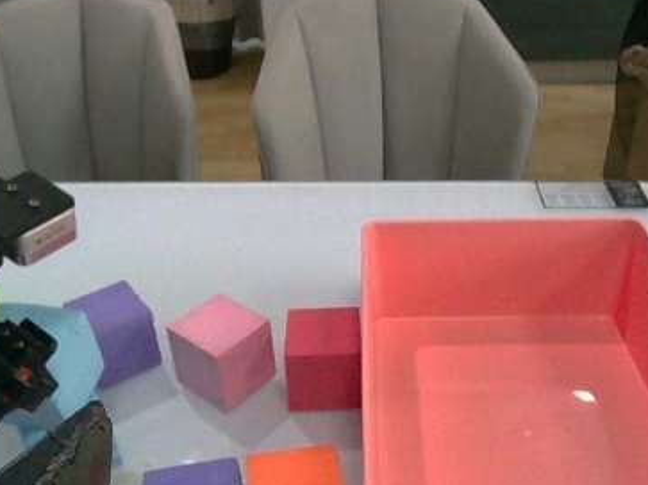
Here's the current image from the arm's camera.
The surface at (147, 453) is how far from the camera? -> approximately 540 millimetres
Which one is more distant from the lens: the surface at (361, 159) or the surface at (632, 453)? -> the surface at (361, 159)
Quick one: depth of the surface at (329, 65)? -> approximately 1119 millimetres
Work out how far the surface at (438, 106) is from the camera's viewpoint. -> approximately 1153 millimetres
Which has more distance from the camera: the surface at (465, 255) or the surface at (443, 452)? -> the surface at (465, 255)
